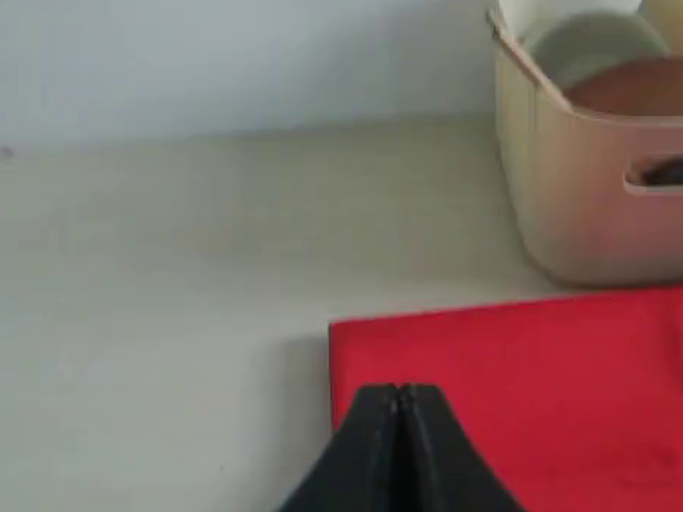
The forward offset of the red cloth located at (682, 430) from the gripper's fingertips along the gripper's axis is 0.23 meters.
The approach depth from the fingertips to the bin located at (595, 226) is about 0.32 meters.
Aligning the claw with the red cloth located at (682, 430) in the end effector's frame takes 0.15 meters to the right and 0.16 meters down.
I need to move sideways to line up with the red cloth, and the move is 0.15 meters to the right.
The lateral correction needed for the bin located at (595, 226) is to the right.
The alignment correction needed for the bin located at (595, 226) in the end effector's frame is 0.12 meters to the right and 0.07 meters down.
